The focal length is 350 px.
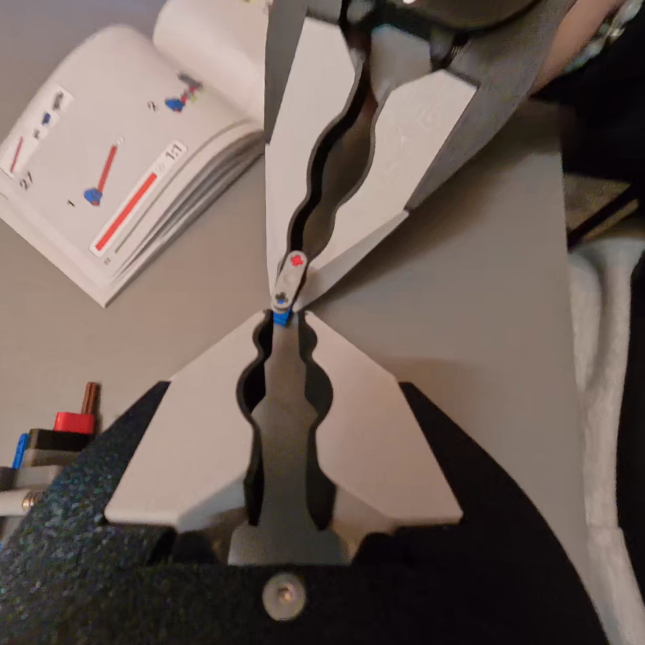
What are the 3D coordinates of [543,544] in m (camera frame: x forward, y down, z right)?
(0.061, 0.038, 0.037)

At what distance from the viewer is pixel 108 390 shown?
155 millimetres

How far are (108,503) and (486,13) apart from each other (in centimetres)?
16.3

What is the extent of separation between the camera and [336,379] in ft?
0.320

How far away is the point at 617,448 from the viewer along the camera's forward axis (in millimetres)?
214

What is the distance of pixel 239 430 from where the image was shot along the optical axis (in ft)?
0.256

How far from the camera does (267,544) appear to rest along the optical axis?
14.1 cm

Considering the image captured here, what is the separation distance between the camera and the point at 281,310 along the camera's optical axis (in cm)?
13.7

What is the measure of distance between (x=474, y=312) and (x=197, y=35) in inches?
8.81

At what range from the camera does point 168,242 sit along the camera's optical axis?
0.607 ft

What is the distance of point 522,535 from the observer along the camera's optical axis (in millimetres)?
62

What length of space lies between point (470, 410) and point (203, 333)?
13.3 cm

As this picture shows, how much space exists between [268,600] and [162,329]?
0.481 feet

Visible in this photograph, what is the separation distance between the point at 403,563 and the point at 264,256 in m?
0.157

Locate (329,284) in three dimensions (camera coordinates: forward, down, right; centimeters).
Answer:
(16.4, -1.6, 0.2)

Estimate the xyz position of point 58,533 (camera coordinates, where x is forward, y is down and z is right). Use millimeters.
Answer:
(54, 36, -46)

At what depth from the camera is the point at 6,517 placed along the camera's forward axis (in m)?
0.104
